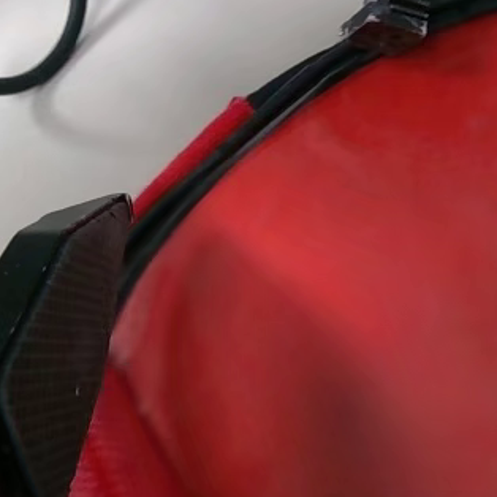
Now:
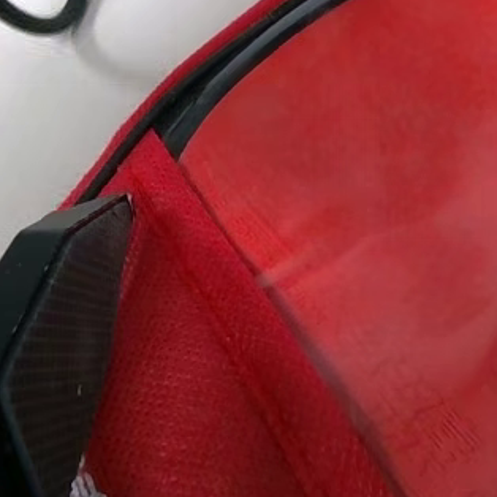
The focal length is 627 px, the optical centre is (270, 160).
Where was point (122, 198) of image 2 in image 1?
on the gripper
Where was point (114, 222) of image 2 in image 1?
on the gripper
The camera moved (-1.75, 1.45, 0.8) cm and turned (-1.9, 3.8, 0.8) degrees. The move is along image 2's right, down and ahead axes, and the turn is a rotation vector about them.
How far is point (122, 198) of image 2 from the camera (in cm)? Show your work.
Match in image 1: it moves with the camera, so can't triangulate
Estimated depth ≈ 9.9 cm
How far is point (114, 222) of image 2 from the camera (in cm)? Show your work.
Match in image 1: it moves with the camera, so can't triangulate
Estimated depth ≈ 9.3 cm
